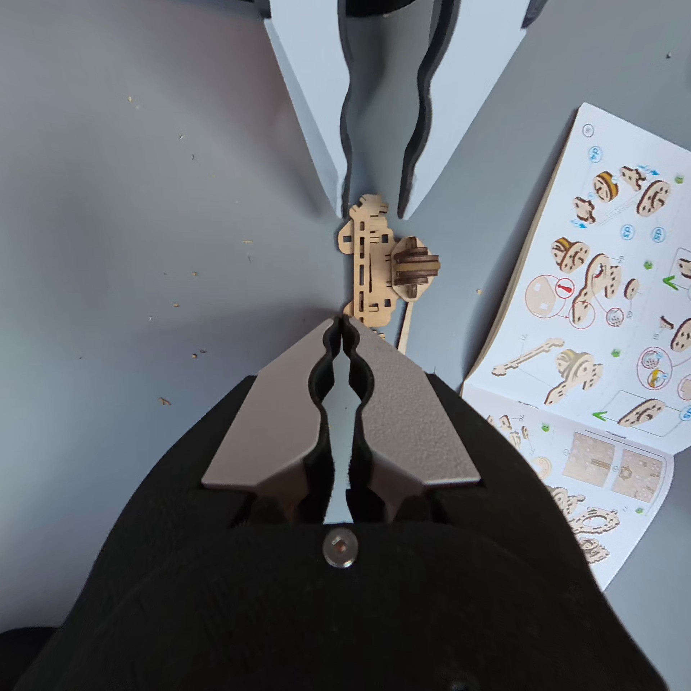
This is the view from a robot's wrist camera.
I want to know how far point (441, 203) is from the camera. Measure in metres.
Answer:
0.152 m
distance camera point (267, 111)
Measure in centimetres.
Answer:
14.1 cm
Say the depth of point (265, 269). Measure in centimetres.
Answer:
15.3 cm
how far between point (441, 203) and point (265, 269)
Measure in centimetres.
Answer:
9.8 cm
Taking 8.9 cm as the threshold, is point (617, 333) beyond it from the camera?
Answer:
yes
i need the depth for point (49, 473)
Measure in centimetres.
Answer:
16.5 cm
